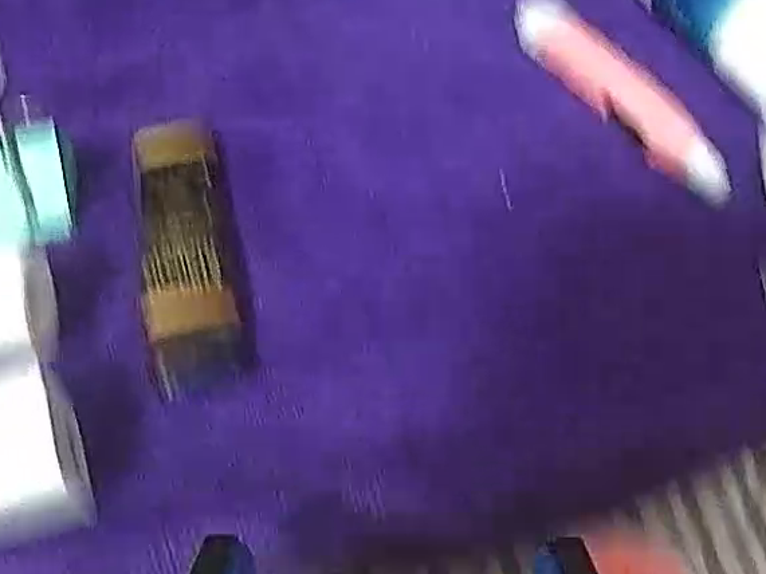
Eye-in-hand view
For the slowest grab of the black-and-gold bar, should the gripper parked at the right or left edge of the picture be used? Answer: Right
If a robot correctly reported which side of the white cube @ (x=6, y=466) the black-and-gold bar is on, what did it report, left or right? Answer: Right
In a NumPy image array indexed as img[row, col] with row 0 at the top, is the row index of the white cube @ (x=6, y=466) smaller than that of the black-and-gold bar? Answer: No
